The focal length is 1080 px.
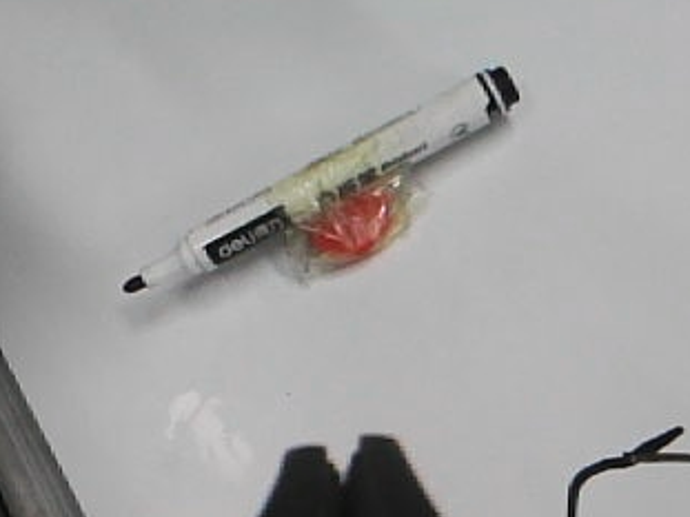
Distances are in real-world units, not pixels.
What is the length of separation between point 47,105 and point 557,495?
0.807ft

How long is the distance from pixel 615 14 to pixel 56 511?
9.34 inches

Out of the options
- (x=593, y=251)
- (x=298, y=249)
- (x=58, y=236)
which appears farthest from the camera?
(x=58, y=236)

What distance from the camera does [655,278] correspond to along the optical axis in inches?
12.15

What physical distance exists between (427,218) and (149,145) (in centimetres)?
11.4

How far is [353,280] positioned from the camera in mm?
343

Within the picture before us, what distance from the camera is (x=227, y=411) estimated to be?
0.34 metres

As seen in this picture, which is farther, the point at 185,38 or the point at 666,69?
the point at 185,38

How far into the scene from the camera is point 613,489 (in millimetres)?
290

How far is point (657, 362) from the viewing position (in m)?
0.30

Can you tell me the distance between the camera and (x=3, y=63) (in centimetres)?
43.8

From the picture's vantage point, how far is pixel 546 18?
1.174 ft

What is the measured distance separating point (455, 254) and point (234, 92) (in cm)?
11.1

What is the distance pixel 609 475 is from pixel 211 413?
0.12 meters

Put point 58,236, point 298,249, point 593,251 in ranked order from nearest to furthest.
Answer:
point 593,251 → point 298,249 → point 58,236

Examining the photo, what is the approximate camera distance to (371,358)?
1.083 feet

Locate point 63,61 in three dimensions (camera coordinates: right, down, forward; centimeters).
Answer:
(-11.1, -7.8, 42.8)

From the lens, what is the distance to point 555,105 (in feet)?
1.13

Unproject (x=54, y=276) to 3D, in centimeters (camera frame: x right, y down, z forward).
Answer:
(-10.2, 0.6, 38.3)

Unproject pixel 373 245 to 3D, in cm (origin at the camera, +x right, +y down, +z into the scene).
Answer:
(0.9, -0.4, 34.5)

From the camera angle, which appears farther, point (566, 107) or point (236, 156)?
point (236, 156)

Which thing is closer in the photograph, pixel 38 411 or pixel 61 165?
pixel 38 411

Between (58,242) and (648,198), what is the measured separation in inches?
8.05
